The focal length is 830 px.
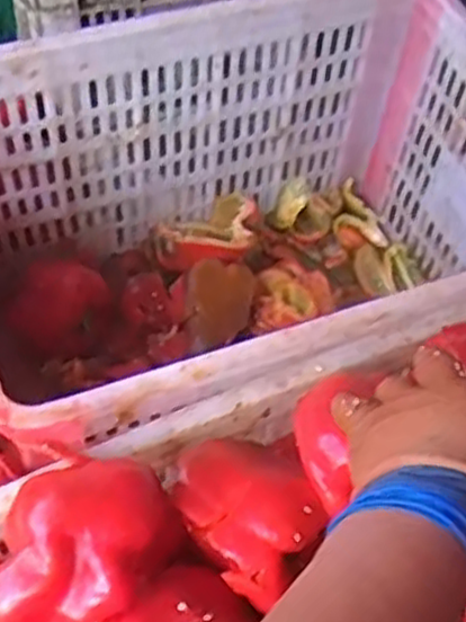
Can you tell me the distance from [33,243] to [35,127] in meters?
0.140

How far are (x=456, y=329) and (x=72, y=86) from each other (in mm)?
404

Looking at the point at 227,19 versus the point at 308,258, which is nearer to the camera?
the point at 227,19

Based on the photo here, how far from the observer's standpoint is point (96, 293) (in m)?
0.828

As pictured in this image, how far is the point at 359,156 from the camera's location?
973 millimetres

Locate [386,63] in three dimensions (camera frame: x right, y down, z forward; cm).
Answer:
(15.6, -24.8, 88.1)

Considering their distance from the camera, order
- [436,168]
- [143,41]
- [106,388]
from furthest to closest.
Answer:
1. [436,168]
2. [143,41]
3. [106,388]

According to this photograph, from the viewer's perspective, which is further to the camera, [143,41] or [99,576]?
[143,41]

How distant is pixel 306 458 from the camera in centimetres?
49.4

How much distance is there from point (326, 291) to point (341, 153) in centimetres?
19.4

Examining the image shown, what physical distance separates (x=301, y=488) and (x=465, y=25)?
0.490m

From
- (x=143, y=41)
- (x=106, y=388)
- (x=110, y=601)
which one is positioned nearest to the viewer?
(x=110, y=601)

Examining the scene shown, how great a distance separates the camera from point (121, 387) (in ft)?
1.744

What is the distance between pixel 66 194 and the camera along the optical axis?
848 millimetres

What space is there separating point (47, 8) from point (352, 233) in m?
0.403

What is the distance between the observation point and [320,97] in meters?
0.891

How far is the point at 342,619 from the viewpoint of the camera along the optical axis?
11.21 inches

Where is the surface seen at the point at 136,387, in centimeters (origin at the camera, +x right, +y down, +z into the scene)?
(-6.2, 4.9, 53.4)

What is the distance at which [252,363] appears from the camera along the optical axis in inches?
21.61

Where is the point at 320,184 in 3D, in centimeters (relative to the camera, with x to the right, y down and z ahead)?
(10.2, -14.5, 99.4)

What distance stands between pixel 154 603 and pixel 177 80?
1.686 feet

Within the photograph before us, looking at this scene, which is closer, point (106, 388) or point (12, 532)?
point (12, 532)

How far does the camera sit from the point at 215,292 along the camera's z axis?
84.2cm
